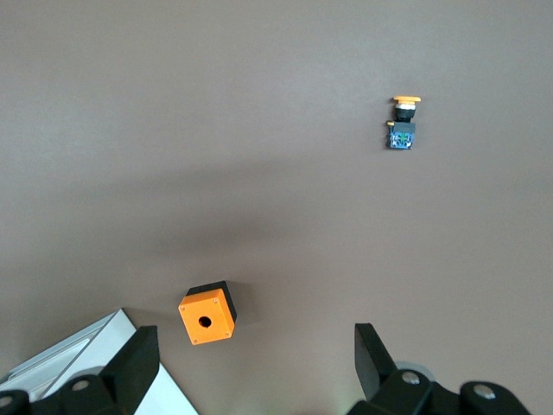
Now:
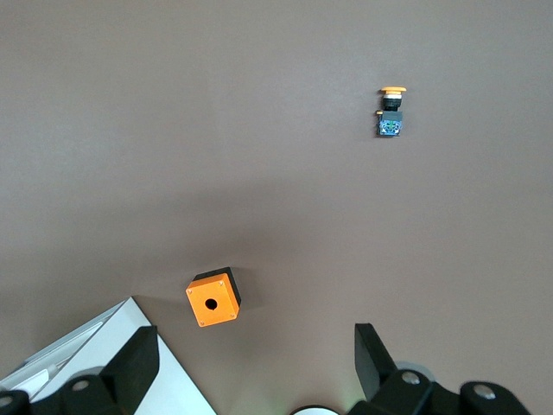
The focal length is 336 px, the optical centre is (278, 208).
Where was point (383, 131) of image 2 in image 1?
[393, 144]
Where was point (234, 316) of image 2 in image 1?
[229, 335]
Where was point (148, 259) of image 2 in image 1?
[139, 271]
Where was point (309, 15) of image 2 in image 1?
[318, 15]
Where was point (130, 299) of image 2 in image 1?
[120, 312]
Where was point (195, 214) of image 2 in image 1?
[190, 225]
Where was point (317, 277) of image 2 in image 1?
[318, 294]
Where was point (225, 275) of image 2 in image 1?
[220, 291]
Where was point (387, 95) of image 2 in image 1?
[400, 105]
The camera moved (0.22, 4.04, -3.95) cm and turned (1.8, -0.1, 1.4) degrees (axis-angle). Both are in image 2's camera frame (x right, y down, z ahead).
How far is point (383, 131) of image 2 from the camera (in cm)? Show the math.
Match in image 1: (393, 144)
Lens distortion: small
Corrected for the turn = (393, 144) rotated by (-1.8, 0.1, -1.4) degrees = (392, 152)
Parallax in y = 152 − 131 = 21 px
Pixels from centre = 152 − 208 = -56 px
Depth = (focal length × move down − pixels from centre × move ahead) / parallax = (336 × 4.04 − (-56) × (-3.95)) / 21 = (1357.44 − 221.2) / 21 = 1136.24 / 21 = 54.1 cm
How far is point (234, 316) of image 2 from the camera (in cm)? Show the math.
Match in image 1: (229, 335)
Lens distortion: small
Corrected for the turn = (229, 335) rotated by (-1.8, 0.1, -1.4) degrees = (232, 348)
Parallax in y = 348 − 316 = 32 px
Pixels from centre = 348 − 208 = 140 px
Depth = (focal length × move down − pixels from centre × move ahead) / parallax = (336 × 4.04 − 140 × (-3.95)) / 32 = (1357.44 − (-553)) / 32 = 1910.44 / 32 = 59.7 cm
